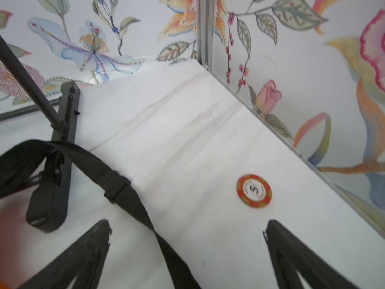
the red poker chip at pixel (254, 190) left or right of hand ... Right
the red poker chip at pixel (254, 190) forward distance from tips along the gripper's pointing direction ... 87 mm
